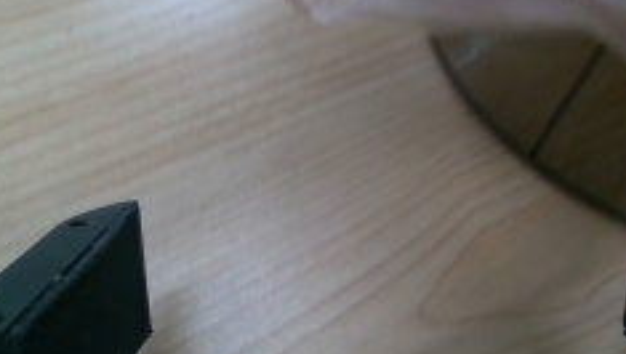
How far from the camera would you say the point at (243,283) is? (Unit: centimeters) About 11.3cm from the camera.
I'm trying to tell which is farther from the camera, the point at (147,320) or the point at (584,169). The point at (584,169) is deeper.
Along the viewing direction, how far away is the point at (201,243)? (Unit: centimeters) That's 11.7cm.
